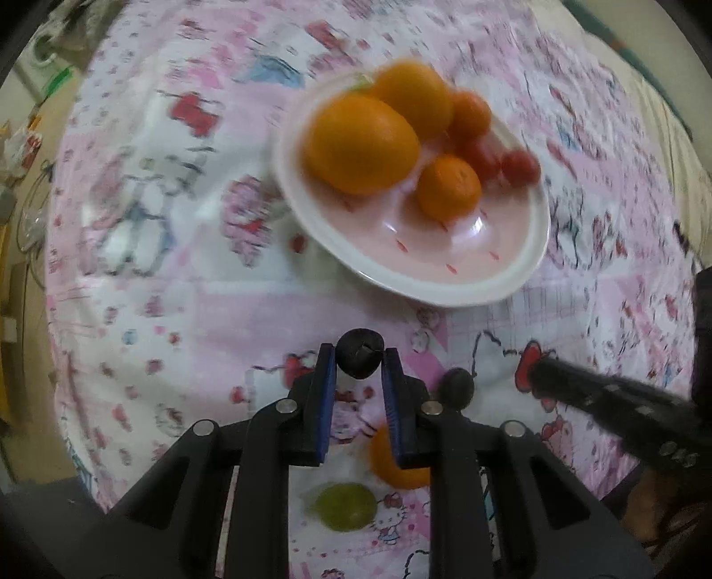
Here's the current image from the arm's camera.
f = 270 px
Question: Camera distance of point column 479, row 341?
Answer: Somewhere near 15.8 cm.

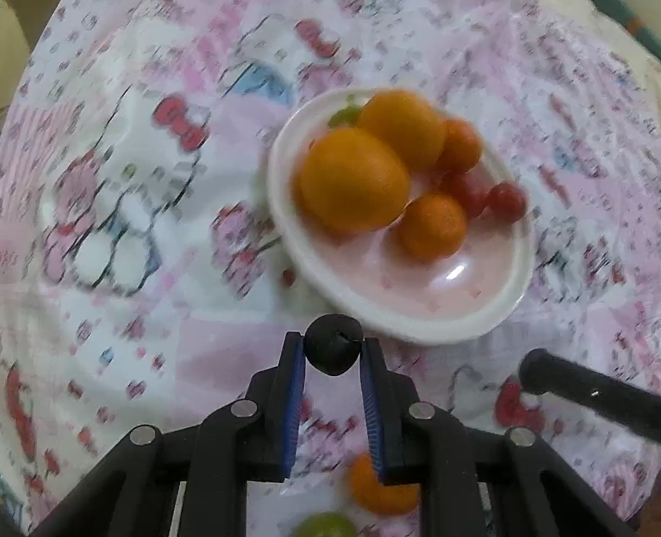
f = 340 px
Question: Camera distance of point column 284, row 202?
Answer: Somewhere near 18.1 cm.

